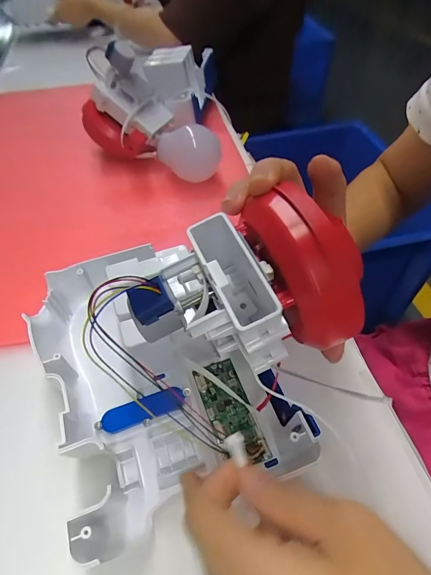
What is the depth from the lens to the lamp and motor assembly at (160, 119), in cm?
39.7
